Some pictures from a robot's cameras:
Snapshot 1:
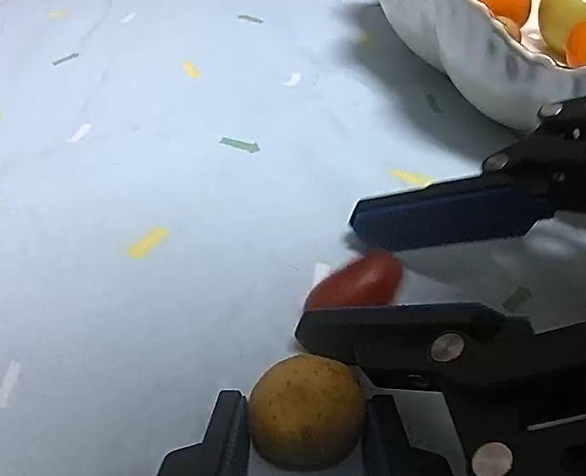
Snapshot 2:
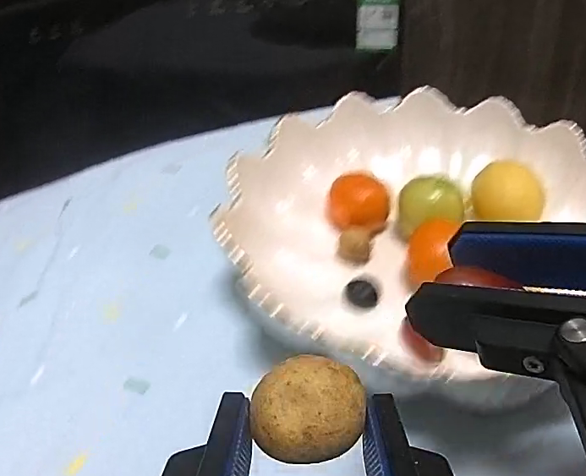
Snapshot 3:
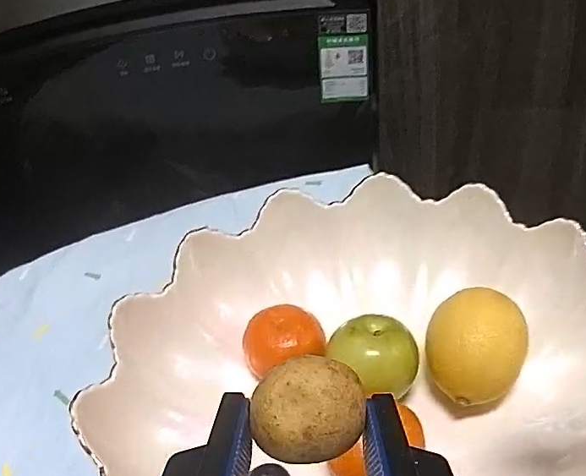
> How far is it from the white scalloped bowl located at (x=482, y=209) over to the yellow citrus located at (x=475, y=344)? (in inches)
4.0
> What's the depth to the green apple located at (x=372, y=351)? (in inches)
9.5
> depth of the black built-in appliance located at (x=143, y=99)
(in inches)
18.5
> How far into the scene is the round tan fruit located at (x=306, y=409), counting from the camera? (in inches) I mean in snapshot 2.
4.1
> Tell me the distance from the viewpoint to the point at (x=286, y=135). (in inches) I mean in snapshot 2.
14.4
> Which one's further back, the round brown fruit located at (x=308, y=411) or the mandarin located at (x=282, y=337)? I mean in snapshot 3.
mandarin
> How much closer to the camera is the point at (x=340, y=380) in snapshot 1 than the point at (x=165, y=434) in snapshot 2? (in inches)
5.4
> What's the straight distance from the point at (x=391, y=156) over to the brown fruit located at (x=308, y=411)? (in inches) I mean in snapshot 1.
4.7
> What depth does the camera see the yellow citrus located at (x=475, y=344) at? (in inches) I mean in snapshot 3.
9.1
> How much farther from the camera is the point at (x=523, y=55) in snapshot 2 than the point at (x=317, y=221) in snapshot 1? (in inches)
15.2
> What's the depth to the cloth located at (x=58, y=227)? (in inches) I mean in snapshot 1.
6.3
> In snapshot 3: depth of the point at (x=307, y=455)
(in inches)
4.2
